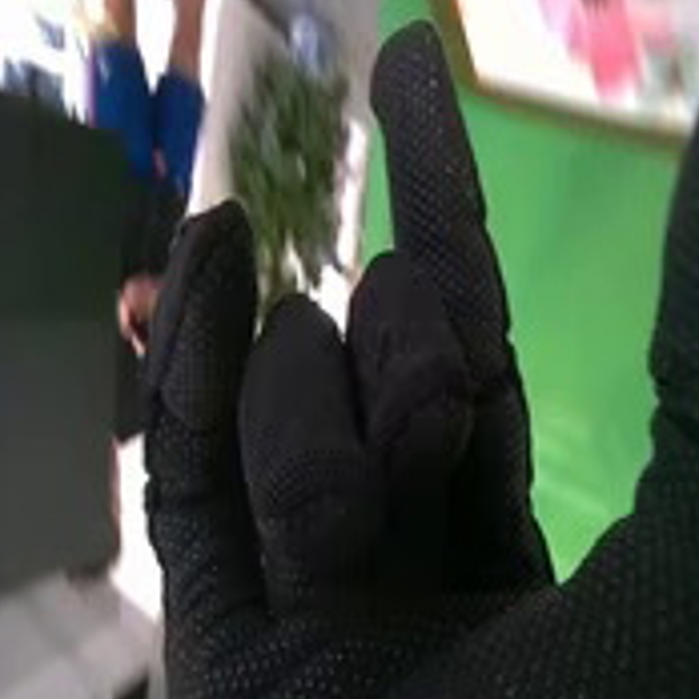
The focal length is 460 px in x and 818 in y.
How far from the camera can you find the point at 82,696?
9.237ft

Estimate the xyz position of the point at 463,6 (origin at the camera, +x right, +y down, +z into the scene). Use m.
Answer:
(0.077, -0.130, 0.299)

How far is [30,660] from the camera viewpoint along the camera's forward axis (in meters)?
2.895

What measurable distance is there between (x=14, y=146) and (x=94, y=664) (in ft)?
9.756

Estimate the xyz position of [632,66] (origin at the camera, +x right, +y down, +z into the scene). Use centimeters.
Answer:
(14.0, -7.9, 21.3)

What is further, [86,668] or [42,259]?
[86,668]

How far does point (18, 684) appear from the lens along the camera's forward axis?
9.160 ft

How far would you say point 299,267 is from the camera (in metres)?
3.080

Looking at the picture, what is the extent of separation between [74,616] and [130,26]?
2478mm

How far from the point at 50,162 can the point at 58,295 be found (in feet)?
0.307

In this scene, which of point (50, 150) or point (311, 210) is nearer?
point (50, 150)

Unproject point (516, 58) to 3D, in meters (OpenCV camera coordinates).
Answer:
(0.122, -0.120, 0.323)

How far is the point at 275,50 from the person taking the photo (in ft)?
9.834

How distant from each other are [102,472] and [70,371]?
94 mm

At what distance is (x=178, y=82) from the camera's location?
1.745m

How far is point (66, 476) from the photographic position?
24.89 inches

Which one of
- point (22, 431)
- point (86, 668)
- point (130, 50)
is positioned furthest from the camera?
point (86, 668)

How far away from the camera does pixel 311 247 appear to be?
120.13 inches

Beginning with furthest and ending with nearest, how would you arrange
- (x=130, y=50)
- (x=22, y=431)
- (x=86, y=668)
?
1. (x=86, y=668)
2. (x=130, y=50)
3. (x=22, y=431)

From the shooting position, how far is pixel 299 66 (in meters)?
2.964

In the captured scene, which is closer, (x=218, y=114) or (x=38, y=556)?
(x=38, y=556)

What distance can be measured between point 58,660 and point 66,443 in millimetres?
2896

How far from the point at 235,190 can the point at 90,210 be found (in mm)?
2505
